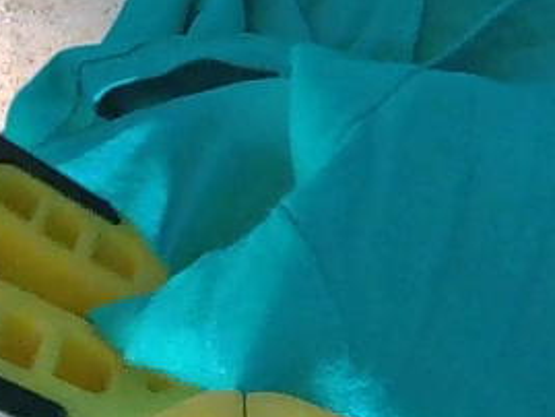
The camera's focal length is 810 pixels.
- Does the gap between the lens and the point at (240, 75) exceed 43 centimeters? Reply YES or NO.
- NO
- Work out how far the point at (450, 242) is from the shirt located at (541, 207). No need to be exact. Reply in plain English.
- They're about 2 centimeters apart.
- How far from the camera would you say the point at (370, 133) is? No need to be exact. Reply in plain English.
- Maybe 14 centimeters.
